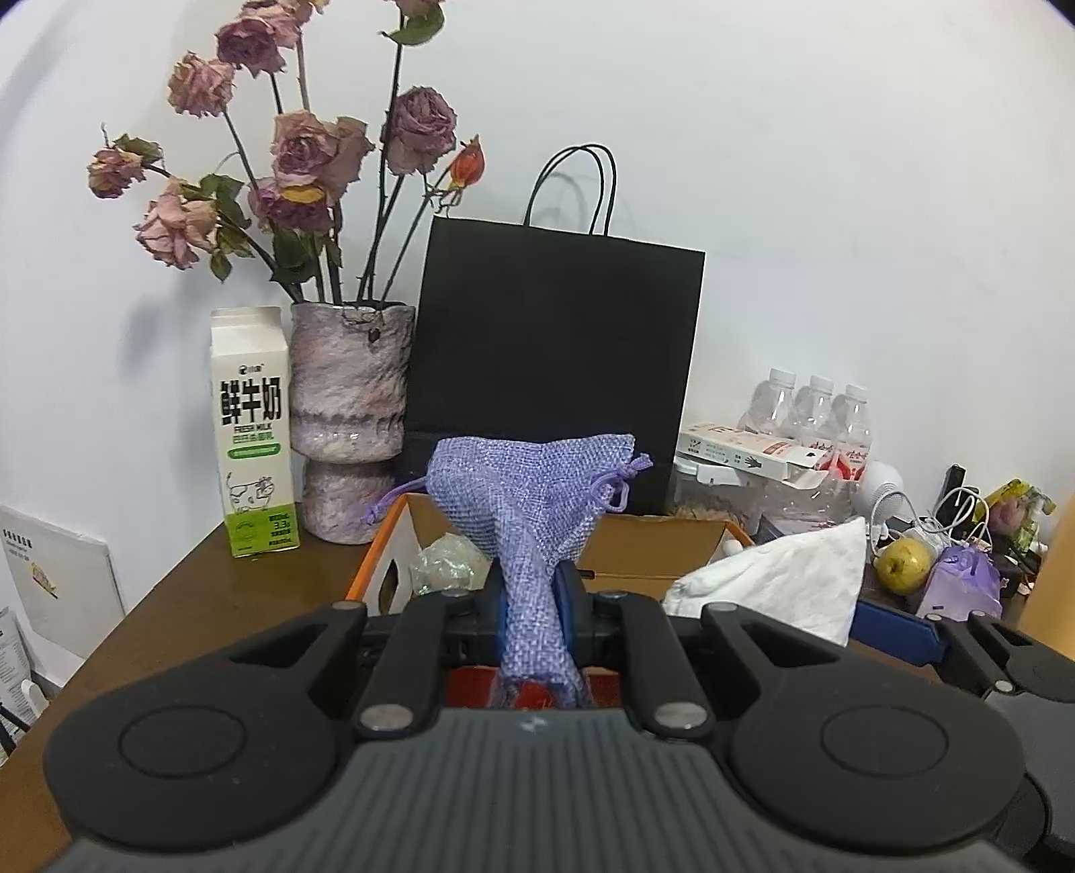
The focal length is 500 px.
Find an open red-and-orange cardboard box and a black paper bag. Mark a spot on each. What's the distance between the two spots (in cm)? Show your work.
Open red-and-orange cardboard box: pixel (387, 538), depth ≈ 37.0 cm
Black paper bag: pixel (555, 356), depth ≈ 43.9 cm
Difference in the image plane ≈ 19.9 cm
Depth difference = 43.9 - 37.0 = 6.9 cm
Straight-line distance = sqrt(difference in the image plane^2 + depth difference^2) = sqrt(19.9^2 + 6.9^2) = 21.1 cm
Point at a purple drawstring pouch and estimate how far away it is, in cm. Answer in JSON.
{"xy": [531, 497], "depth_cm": 15.9}
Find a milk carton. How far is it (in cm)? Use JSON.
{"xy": [252, 430], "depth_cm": 39.7}
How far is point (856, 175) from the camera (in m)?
0.49
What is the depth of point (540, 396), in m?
0.45
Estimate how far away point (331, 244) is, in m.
0.36
